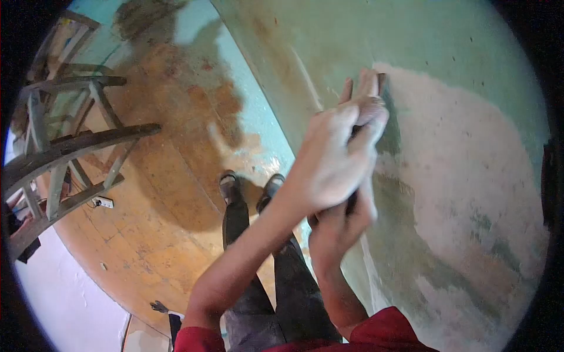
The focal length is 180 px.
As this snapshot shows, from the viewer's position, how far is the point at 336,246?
171 mm

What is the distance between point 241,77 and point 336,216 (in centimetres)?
96.2

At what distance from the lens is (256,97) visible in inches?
35.63

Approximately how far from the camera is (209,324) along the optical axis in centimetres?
21.4

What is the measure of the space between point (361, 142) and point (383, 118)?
0.042 metres

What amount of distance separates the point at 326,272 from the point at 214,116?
94.8 cm

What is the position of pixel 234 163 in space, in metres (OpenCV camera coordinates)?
(-0.263, -0.124, 1.012)

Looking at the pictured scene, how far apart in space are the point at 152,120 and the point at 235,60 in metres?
0.582

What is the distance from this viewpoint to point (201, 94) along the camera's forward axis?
2.731 ft

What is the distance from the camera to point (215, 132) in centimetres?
93.3

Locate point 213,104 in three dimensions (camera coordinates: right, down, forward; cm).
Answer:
(-36.4, -44.1, 87.3)

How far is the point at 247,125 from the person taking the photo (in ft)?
3.154

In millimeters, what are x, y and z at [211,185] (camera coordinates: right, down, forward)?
(-411, 5, 1018)

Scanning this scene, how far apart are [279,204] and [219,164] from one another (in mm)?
902

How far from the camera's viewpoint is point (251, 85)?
2.875 ft

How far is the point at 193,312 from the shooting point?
202 mm

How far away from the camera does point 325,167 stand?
5.55 inches
